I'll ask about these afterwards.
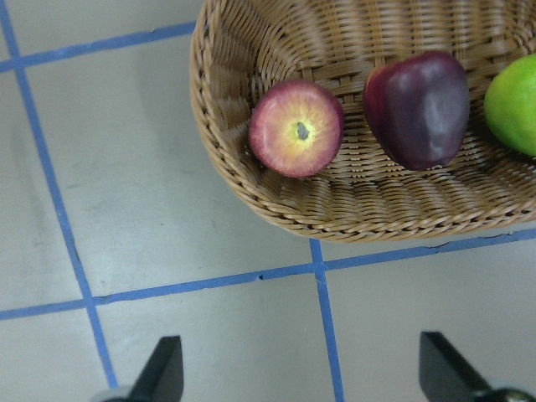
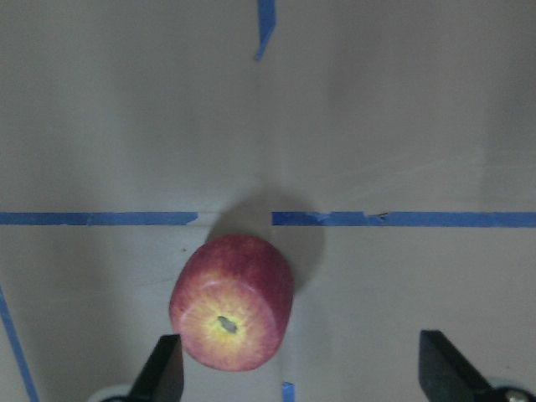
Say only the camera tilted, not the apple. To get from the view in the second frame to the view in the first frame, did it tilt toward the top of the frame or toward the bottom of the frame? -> Toward the bottom of the frame
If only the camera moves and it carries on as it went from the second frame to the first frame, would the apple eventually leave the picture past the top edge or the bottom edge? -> The top edge
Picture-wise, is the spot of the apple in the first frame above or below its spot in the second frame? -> Above
